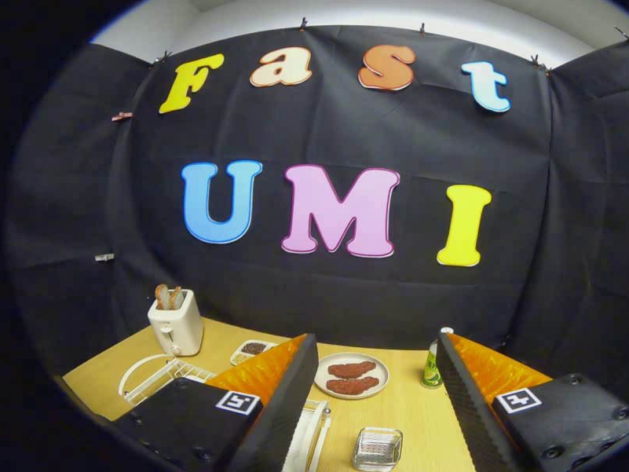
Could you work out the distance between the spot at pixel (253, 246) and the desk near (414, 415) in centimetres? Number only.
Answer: 73.5
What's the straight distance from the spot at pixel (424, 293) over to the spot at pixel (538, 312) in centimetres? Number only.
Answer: 45.7
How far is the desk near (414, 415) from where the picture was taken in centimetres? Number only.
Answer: 40.0
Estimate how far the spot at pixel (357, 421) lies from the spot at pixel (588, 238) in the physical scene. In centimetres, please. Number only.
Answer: 89.8
